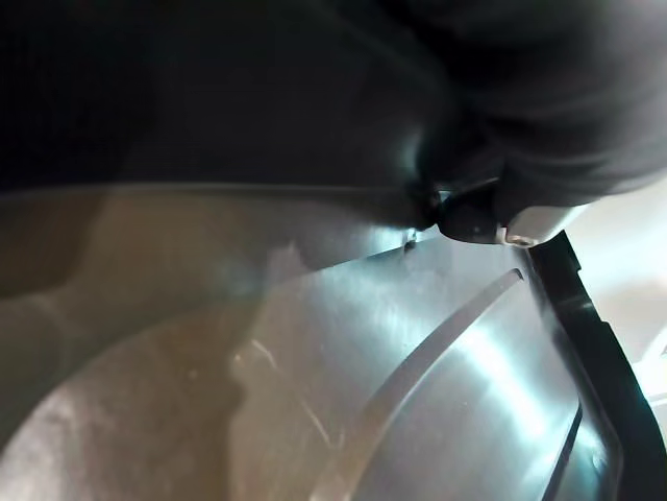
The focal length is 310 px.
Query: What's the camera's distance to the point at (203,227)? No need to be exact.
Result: 7 centimeters
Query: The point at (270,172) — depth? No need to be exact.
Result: 8 centimeters
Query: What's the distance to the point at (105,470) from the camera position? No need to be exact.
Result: 6 centimeters
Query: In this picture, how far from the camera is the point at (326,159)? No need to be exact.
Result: 9 centimeters
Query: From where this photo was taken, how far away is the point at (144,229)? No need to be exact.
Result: 6 centimeters
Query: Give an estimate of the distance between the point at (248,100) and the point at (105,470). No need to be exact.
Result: 8 centimeters
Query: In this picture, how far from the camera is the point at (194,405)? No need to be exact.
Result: 7 centimeters
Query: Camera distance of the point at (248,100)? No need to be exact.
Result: 7 centimeters
